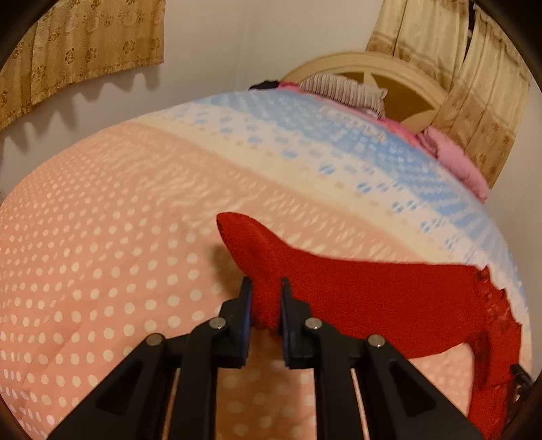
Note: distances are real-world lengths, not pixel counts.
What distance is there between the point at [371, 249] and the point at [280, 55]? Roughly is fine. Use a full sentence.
The Euclidean distance from the point at [371, 249] to the point at [280, 55] measures 191 centimetres.
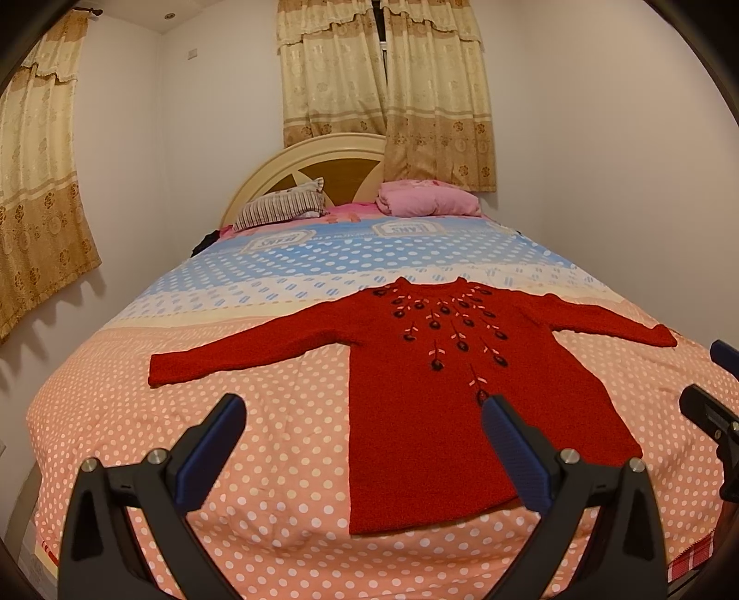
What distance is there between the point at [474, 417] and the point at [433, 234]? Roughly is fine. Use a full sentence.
The Euclidean distance from the point at [474, 417] to the point at [433, 234] measures 94 centimetres.
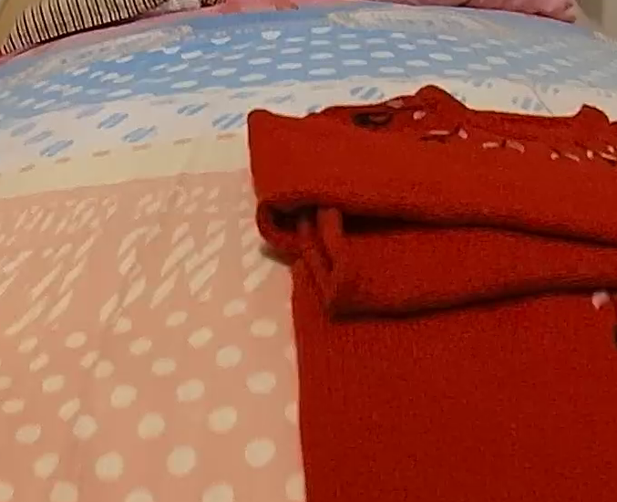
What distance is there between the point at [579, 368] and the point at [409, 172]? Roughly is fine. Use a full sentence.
The Euclidean distance from the point at [579, 368] to the point at [409, 172] measures 15 centimetres.
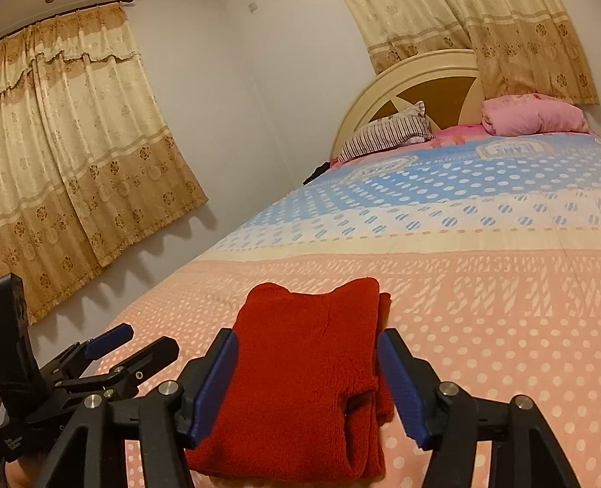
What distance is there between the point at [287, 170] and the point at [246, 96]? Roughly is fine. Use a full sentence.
The Euclidean distance from the point at [287, 170] to the point at [246, 96] measures 80 centimetres.
